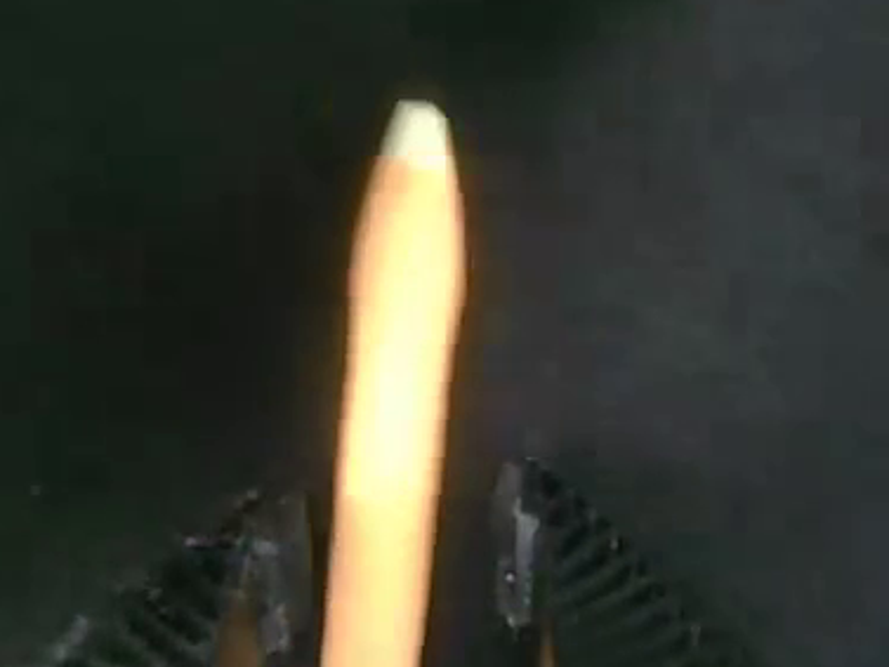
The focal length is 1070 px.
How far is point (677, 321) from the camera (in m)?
0.12
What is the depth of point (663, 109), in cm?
11.5
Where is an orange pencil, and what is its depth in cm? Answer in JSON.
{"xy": [404, 288], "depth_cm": 10.9}
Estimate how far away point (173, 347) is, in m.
0.12
